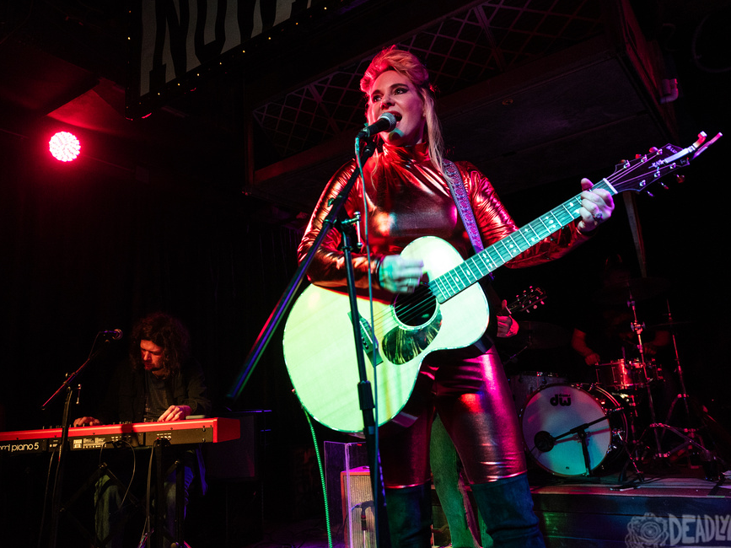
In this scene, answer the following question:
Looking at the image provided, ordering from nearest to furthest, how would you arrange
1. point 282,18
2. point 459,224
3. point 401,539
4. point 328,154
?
point 401,539 < point 459,224 < point 282,18 < point 328,154

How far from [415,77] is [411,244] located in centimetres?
84

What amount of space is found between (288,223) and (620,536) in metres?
5.52

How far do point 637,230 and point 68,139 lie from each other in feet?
19.3

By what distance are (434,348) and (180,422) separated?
89.3 inches

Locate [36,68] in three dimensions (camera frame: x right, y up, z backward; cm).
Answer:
(-263, 164, -418)

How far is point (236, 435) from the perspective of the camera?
370cm

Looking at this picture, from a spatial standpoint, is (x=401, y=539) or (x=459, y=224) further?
(x=459, y=224)

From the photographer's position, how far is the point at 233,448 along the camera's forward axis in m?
5.31

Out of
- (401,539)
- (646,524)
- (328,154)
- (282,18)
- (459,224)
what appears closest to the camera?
(401,539)

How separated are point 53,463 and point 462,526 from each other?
9.61 ft

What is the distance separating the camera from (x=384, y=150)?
7.61 feet

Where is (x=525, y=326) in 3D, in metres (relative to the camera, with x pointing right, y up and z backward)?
(1.46, -0.48, -4.94)

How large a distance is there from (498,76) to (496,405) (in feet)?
8.17

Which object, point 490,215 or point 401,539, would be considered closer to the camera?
point 401,539

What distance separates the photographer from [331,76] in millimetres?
3943

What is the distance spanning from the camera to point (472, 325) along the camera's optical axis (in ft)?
5.81

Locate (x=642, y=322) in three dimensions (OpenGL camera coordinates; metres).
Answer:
(3.24, -0.56, -6.37)

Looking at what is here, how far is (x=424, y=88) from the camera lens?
237 cm

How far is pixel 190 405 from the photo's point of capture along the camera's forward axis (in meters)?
4.48

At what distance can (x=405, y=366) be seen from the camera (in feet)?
5.86

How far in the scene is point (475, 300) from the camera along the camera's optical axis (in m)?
1.81

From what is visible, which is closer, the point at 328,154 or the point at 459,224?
the point at 459,224
